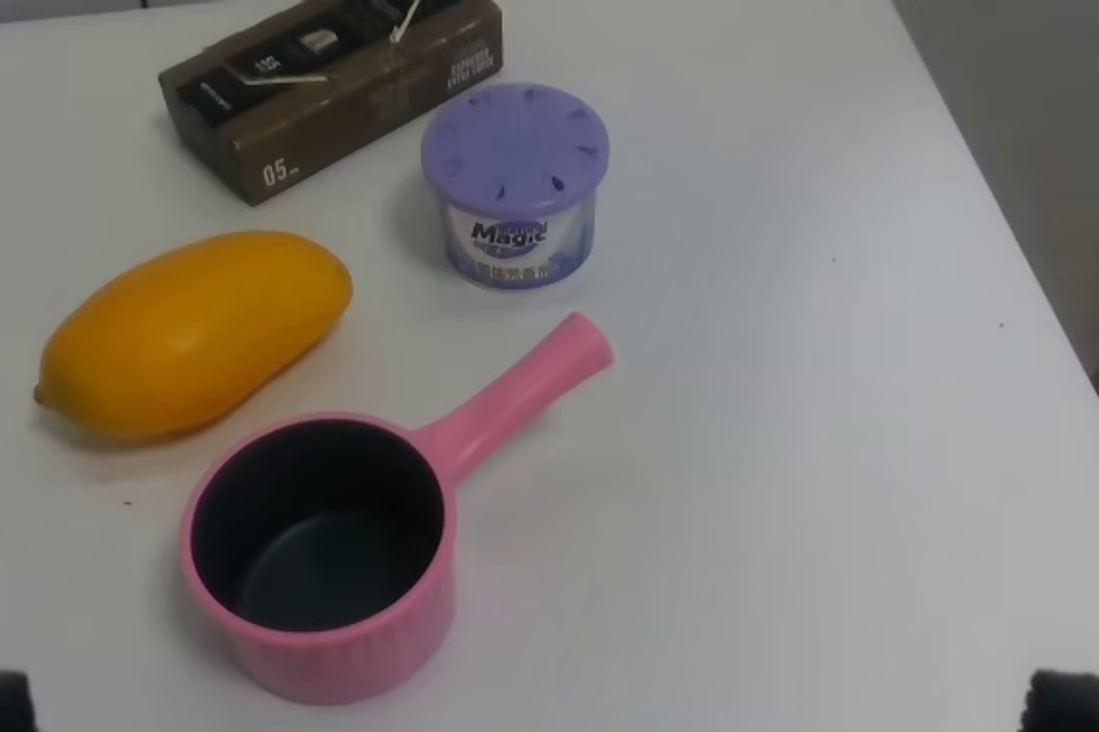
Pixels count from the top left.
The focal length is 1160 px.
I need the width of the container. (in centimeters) 6.6
